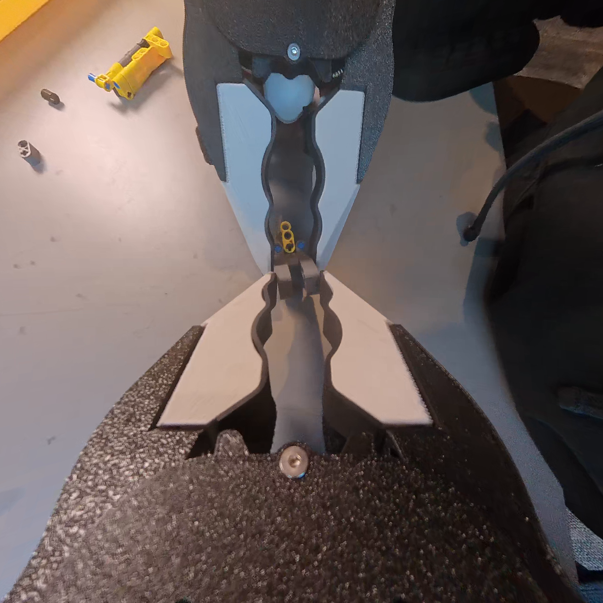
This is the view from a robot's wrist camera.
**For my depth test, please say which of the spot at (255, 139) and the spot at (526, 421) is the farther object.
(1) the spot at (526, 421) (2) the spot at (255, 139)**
1

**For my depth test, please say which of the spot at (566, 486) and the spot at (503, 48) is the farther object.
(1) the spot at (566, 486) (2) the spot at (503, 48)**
2

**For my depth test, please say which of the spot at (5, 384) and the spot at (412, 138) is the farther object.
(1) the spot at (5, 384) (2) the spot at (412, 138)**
2

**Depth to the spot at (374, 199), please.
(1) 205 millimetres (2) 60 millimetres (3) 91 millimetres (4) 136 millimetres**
1

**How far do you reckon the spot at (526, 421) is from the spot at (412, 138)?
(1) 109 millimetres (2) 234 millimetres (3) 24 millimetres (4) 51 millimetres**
2

